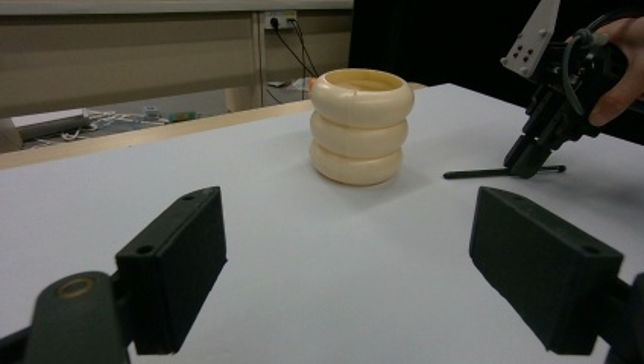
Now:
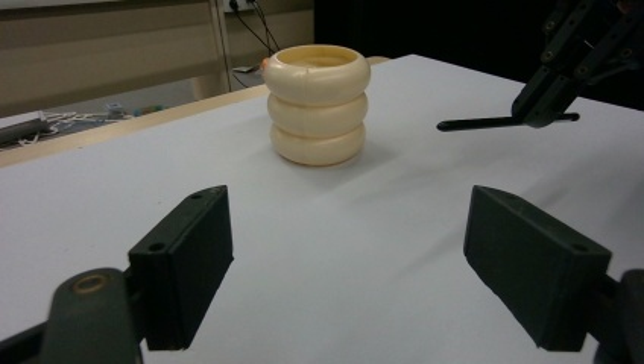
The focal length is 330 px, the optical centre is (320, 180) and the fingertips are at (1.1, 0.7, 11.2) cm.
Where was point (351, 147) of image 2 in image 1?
[388, 170]
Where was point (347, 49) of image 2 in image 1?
[391, 75]
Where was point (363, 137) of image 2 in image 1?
[400, 161]
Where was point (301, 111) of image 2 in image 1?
[344, 131]
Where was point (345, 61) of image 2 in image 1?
[390, 87]
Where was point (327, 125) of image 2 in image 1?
[367, 146]
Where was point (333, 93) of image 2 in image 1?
[376, 116]
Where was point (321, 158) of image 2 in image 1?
[358, 178]
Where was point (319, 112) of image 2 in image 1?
[361, 134]
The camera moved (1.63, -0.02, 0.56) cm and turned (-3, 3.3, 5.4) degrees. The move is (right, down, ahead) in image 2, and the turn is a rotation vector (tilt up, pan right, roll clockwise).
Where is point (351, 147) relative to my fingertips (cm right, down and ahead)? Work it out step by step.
In image 1: (388, 170)
Lens distortion: small
Corrected for the turn = (388, 170) rotated by (3, -3.3, -5.4) degrees = (367, 147)
Parallax in x = 367 - 351 = 16 px
Pixels from centre = 367 - 320 = 47 px
Depth = (focal length * move right - pixels from centre * move ahead) / parallax = (330 * 1.63 - 47 * 0.56) / 16 = (537.9 - 26.32) / 16 = 511.58 / 16 = 32.0 cm
Right of the camera = (x - centre x) * depth / focal length = (351 - 320) * 32.0 / 330 = 3.0 cm
Down from the camera = (y - centre y) * depth / focal length = (147 - 180) * 32.0 / 330 = -3.2 cm
Offset = (right, down, depth) - fingertips = (3.0, -3.2, 32.0) - (1.1, 0.7, 11.2) = (1.9, -3.9, 20.8) cm
Between the fingers? no
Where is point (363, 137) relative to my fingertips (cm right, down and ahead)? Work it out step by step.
In image 1: (400, 161)
Lens distortion: small
Corrected for the turn = (400, 161) rotated by (3, -3.3, -5.4) degrees = (378, 137)
Parallax in x = 378 - 363 = 15 px
Pixels from centre = 378 - 320 = 58 px
Depth = (focal length * move right - pixels from centre * move ahead) / parallax = (330 * 1.63 - 58 * 0.56) / 15 = (537.9 - 32.48) / 15 = 505.42 / 15 = 33.7 cm
Right of the camera ≈ 4.5 cm
Down from the camera ≈ -4.5 cm
Offset = (right, down, depth) - fingertips = (4.5, -4.5, 33.7) - (1.1, 0.7, 11.2) = (3.4, -5.2, 22.5) cm
Between the fingers? no
